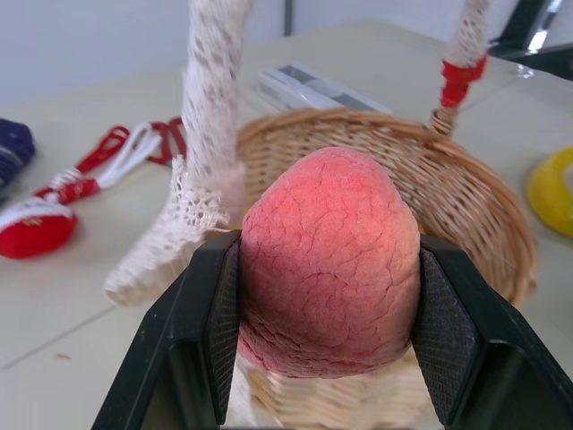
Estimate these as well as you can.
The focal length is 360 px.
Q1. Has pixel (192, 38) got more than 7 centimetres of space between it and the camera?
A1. yep

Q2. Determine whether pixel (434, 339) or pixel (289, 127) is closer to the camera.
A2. pixel (434, 339)

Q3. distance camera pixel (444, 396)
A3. 7.0 centimetres

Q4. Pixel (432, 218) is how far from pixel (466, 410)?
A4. 22.7 centimetres

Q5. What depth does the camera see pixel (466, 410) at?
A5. 6.6 centimetres

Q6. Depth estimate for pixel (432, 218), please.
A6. 27.6 centimetres

